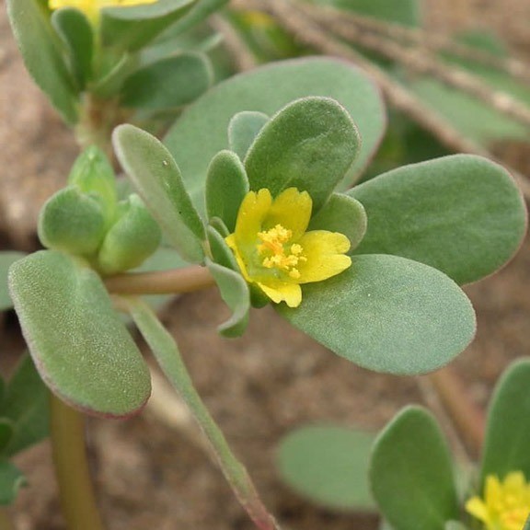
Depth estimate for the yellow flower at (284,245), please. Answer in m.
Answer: 0.089m
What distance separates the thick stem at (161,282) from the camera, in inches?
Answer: 3.6in
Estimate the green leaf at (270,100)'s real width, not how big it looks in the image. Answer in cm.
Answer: 1.0cm
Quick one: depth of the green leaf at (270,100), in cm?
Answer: 9.9cm
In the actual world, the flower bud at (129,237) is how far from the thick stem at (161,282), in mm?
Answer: 4mm
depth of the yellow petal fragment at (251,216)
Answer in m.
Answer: 0.087m
